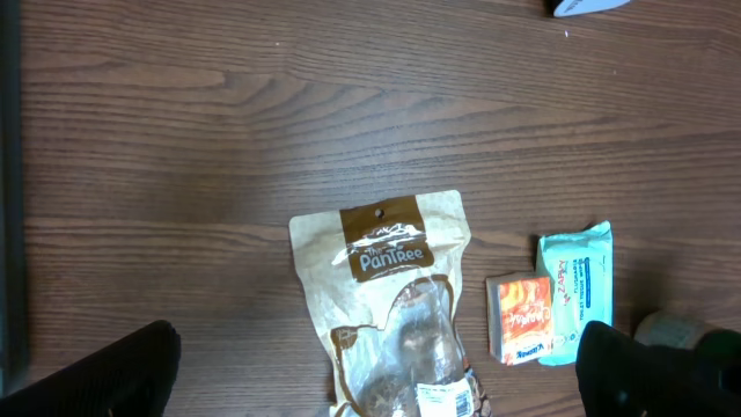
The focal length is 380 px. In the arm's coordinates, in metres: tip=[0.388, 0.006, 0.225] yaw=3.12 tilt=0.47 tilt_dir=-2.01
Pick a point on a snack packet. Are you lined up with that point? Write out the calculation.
Snack packet: at (376, 250)
Going straight down, the gripper lands at: (316, 242)
Error right in the image ≈ 0.049 m
Error up in the image ≈ -0.007 m
Image right, in the arm's axes = (cos(yaw), sin(yaw)) = (cos(3.12), sin(3.12)) = (-1.000, 0.022)
Image up, in the arm's axes = (-sin(yaw), cos(yaw)) = (-0.022, -1.000)
Move = error right × image right + error up × image up = 0.049 × (-1.000, 0.022) + (-0.007) × (-0.022, -1.000) = (-0.049, 0.008) m
New position = tip + move = (0.388, 0.006) + (-0.049, 0.008) = (0.339, 0.014) m
Length of the move = √((-0.049)² + 0.008²) = 0.050 m
Lined up (within 0.02 m)? 0.050 ≥ 0.02, so no
